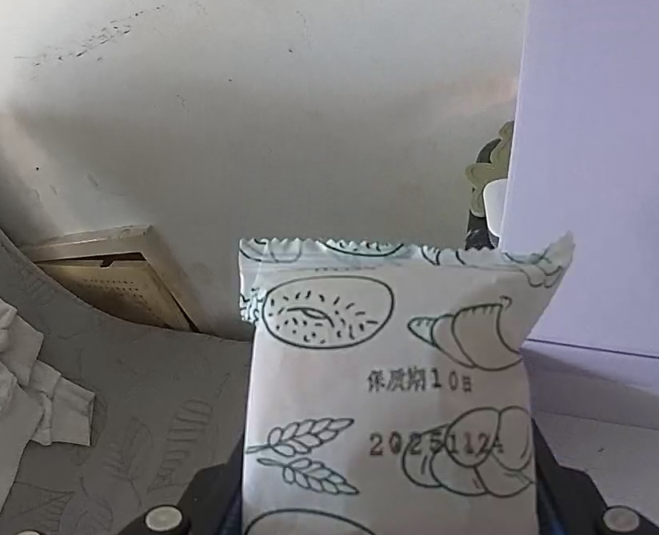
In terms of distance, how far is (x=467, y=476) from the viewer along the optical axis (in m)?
0.075

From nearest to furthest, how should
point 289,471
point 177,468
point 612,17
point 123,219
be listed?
point 289,471 → point 612,17 → point 177,468 → point 123,219

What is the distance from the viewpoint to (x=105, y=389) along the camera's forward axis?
2.083ft

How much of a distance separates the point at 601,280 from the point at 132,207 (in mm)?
601

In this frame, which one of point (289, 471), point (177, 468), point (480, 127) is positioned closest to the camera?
point (289, 471)

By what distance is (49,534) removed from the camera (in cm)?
47.8

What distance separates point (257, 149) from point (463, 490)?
468 millimetres

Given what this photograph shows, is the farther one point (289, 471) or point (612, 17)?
point (612, 17)

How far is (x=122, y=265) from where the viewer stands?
70.6 centimetres

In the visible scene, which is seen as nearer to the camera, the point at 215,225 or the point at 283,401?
the point at 283,401

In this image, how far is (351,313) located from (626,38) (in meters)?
0.191

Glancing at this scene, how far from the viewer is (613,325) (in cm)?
16.2

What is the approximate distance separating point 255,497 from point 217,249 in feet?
1.910

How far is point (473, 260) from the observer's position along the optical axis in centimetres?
10.0

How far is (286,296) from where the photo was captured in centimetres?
10.0

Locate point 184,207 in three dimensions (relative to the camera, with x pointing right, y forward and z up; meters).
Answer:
(-0.184, 0.600, 0.076)

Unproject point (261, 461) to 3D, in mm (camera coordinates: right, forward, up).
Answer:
(-13, 84, -35)

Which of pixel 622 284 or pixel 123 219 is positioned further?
pixel 123 219

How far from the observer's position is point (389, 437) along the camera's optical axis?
0.259 feet

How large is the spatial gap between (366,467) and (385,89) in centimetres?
38.6

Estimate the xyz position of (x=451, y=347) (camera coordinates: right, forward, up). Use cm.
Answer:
(2.2, 8.7, -1.5)

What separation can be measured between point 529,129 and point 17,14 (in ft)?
1.904

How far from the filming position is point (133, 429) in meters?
0.611
